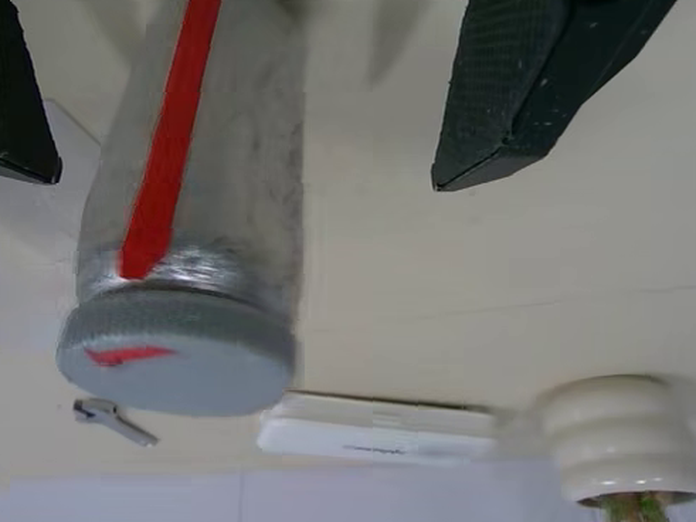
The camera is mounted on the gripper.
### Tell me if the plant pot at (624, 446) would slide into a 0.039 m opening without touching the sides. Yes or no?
no

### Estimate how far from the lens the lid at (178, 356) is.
The camera is 0.11 m from the lid at (178, 356).

